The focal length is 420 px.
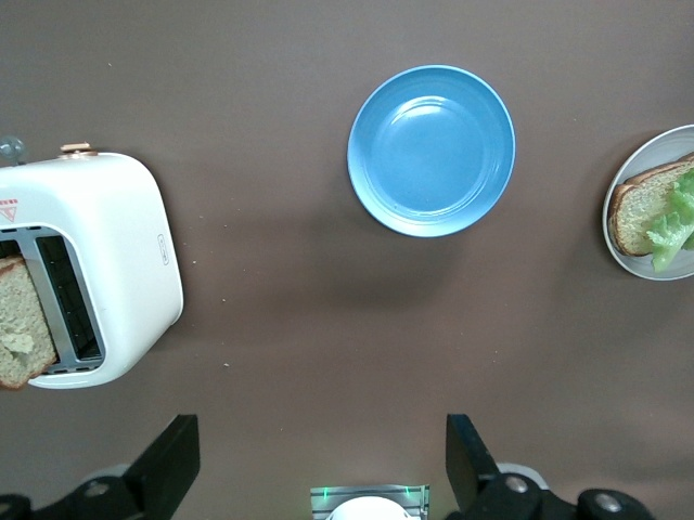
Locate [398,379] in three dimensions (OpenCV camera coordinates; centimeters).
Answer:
(7.1, 17.0, 62.1)

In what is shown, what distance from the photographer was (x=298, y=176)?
0.523m

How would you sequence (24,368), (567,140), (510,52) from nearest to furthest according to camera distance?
1. (24,368)
2. (510,52)
3. (567,140)

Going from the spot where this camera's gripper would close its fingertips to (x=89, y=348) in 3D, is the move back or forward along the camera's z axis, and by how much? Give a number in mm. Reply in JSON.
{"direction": "forward", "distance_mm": 273}

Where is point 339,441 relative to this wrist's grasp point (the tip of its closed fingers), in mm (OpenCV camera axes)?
(-6, 214, 489)

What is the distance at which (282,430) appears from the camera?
2.115 ft

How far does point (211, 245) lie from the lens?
1.796ft

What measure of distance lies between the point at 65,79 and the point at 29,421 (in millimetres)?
498

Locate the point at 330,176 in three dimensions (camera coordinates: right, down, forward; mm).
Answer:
(-25, -111, 524)

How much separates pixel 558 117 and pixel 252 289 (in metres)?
0.446

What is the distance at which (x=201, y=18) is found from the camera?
46.5 centimetres

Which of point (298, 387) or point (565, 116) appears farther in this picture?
point (298, 387)

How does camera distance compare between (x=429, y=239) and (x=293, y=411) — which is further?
(x=293, y=411)

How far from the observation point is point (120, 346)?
0.414m

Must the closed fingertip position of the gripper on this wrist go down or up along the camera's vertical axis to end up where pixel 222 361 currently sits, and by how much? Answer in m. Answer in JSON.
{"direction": "down", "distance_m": 0.077}

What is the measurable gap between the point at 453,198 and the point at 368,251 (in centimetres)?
12.9

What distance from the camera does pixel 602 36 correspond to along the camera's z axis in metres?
0.481

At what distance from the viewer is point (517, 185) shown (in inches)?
21.02

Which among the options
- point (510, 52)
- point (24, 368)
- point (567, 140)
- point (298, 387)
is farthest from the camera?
point (298, 387)

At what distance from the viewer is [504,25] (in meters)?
0.476

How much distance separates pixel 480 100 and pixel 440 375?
0.380 metres

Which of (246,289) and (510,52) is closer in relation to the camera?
(510,52)

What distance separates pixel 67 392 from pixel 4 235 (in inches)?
13.28

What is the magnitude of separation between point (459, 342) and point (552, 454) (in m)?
0.267

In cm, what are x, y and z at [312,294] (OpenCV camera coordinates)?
(-5.1, 4.0, 57.4)

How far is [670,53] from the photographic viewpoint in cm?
48.9

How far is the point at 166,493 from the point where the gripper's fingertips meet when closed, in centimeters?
6.0
